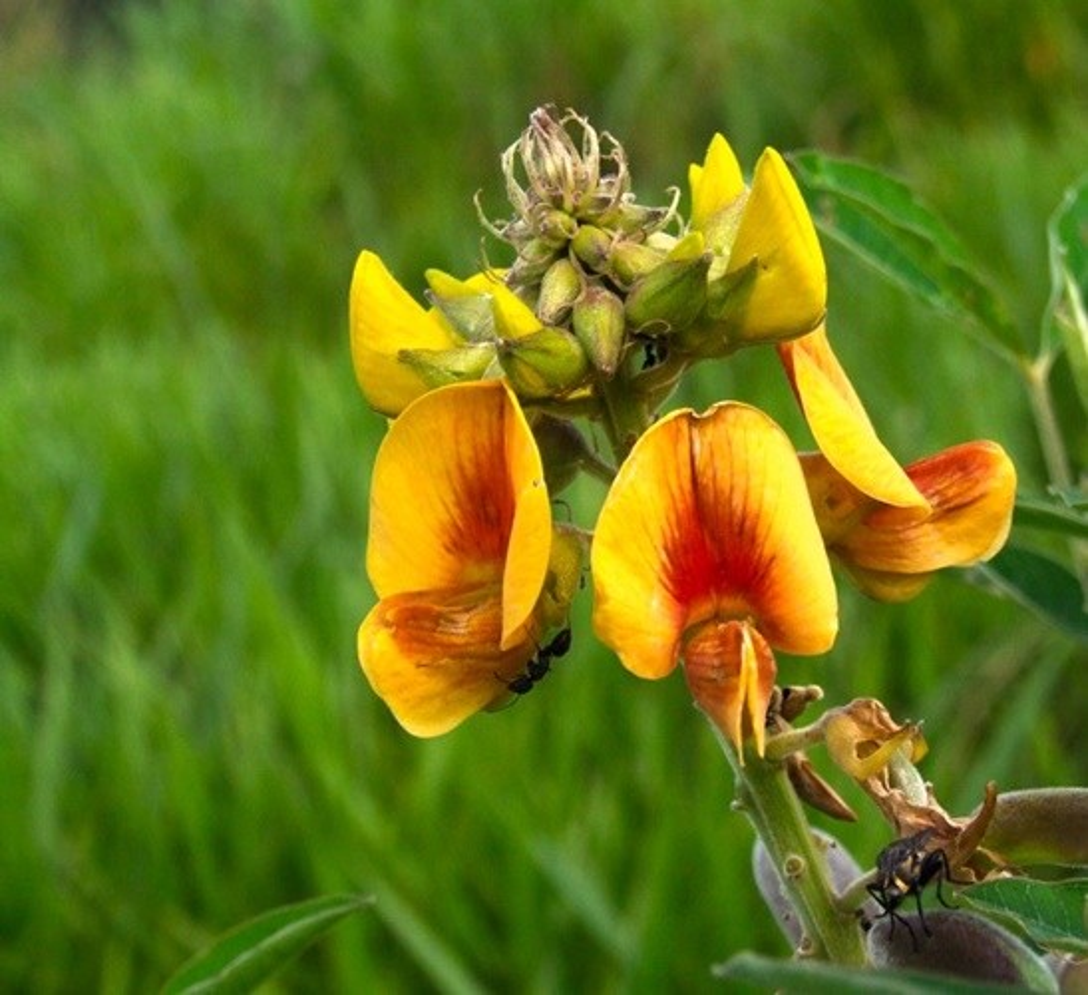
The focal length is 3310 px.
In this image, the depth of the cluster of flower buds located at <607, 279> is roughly 25.3 cm.
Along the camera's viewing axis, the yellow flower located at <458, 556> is 25.0 cm out.
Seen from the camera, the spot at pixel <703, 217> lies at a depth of 25.8 cm.
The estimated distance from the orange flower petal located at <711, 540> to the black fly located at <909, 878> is 2.8 cm.
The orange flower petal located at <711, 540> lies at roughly 24.1 cm from the camera.
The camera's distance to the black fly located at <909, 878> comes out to 23.4 cm.
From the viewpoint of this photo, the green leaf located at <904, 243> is 32.6 cm away.
